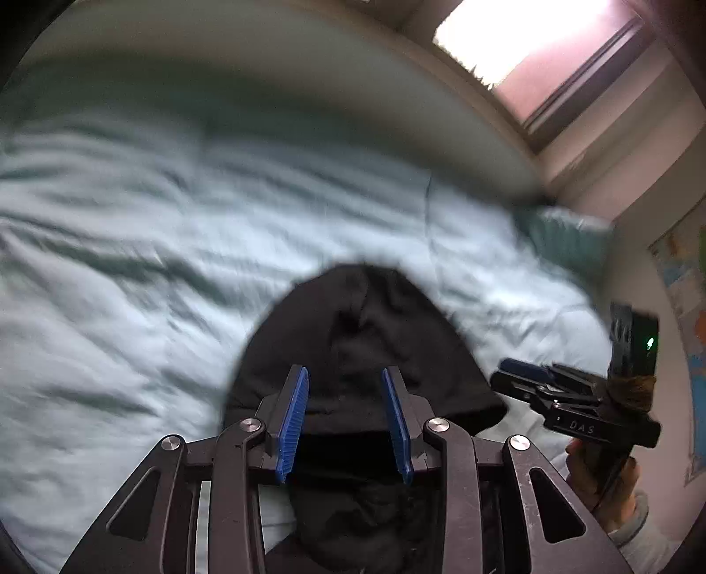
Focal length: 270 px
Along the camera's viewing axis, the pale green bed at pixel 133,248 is 18 cm out.
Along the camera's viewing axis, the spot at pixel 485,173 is 58 cm out.
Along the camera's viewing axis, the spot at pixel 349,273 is 28 cm out.
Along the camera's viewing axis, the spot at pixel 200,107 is 27 cm out.
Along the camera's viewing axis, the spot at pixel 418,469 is 6 cm out.
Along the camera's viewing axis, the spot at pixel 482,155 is 53 cm out.
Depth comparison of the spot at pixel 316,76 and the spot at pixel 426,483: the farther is the spot at pixel 316,76.
